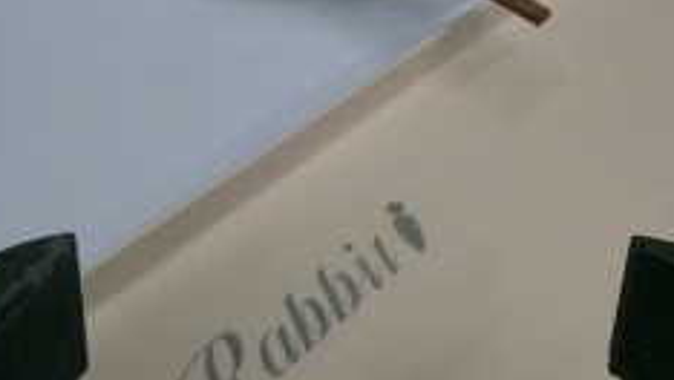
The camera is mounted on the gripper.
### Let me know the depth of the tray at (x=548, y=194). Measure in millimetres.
Maybe 226 millimetres.

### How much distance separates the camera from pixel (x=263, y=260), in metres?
That's 0.195 metres.

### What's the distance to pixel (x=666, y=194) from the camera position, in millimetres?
Close to 232 millimetres.

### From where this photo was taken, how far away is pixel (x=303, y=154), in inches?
Looks like 8.7 inches.

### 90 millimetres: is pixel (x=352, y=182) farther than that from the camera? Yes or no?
Yes.

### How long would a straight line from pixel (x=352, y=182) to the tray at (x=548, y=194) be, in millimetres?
That's roughly 69 millimetres.

